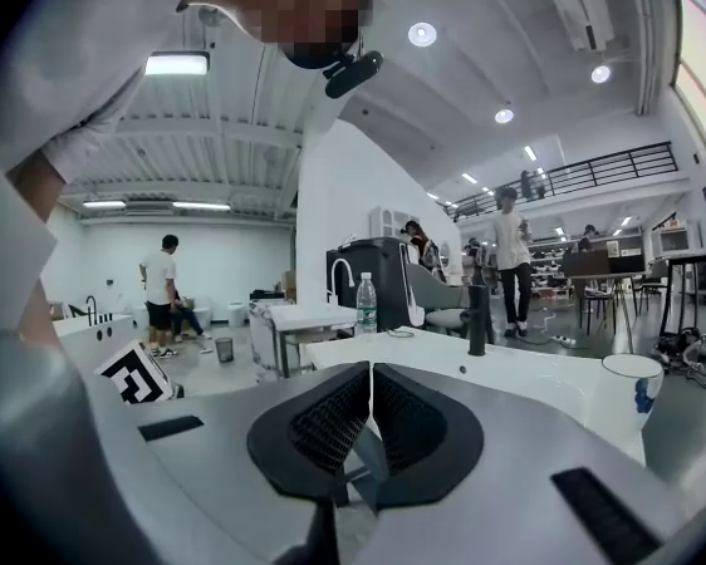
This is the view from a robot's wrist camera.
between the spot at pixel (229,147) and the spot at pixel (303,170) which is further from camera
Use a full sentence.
Ranking the spot at pixel (229,147) and the spot at pixel (303,170) by depth, the farther comes out as the spot at pixel (229,147).

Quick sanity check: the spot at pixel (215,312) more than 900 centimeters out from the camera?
nope

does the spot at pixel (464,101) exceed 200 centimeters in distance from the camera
yep

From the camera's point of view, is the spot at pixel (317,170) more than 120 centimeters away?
yep

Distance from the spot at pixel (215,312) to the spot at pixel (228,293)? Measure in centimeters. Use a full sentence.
The Euclidean distance from the spot at pixel (228,293) to the spot at pixel (215,312) measures 54 centimeters.

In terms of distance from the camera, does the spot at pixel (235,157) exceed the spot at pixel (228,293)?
nope

